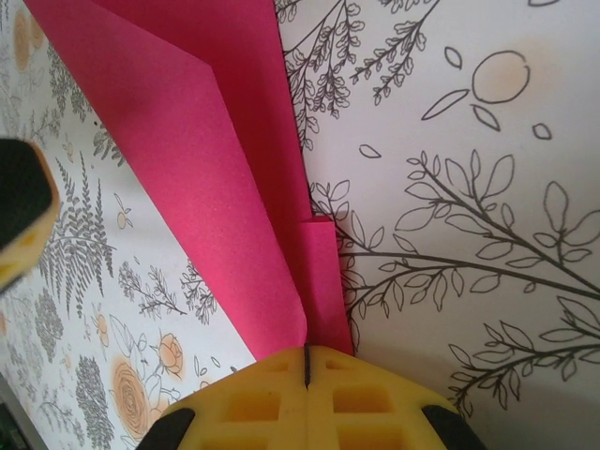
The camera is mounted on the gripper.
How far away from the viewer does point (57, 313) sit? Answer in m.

The range from the camera to point (57, 313) is 0.252 m.

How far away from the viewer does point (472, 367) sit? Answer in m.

The range from the camera to point (472, 367) is 0.070 m.

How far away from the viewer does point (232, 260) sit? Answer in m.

The range from the camera to point (232, 260) is 0.101 m.

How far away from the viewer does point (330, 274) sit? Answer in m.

The range from the camera to point (330, 274) is 0.087 m.

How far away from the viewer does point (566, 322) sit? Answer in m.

The range from the camera to point (566, 322) is 0.059 m.

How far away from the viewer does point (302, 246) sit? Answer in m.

The range from the camera to point (302, 246) is 0.091 m.

